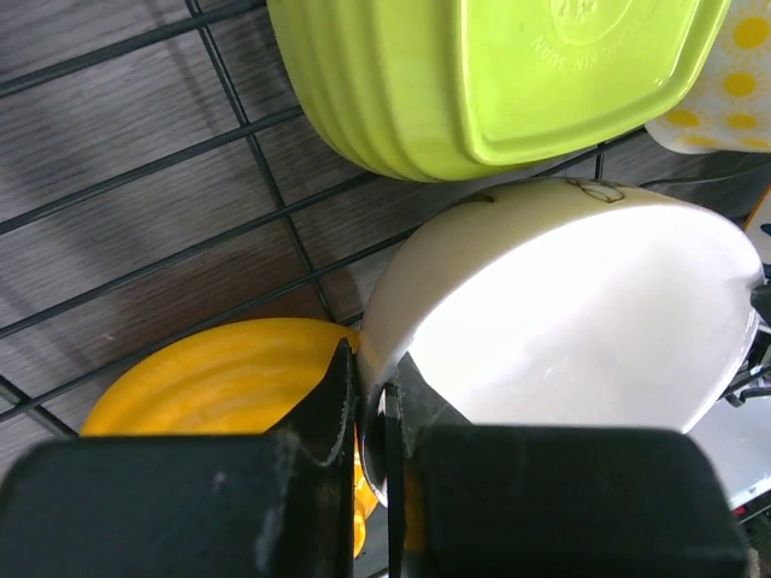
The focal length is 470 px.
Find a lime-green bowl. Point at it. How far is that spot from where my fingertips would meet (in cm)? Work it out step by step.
Where the fingertips would meet: pixel (375, 349), depth ≈ 14.9 cm
Lime-green bowl: pixel (422, 89), depth ≈ 8.6 cm
Ahead = object depth − fingertip depth = 8.6 − 14.9 = -6.3 cm
Right of the fingertips ≈ 1.0 cm
Down from the fingertips ≈ -5.5 cm
Straight-line distance = √(ahead² + right² + down²) = √((-6.3)² + 1.0² + (-5.5)²) = 8.4 cm
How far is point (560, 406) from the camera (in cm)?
17.1
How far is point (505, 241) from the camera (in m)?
0.099
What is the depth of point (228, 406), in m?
0.142
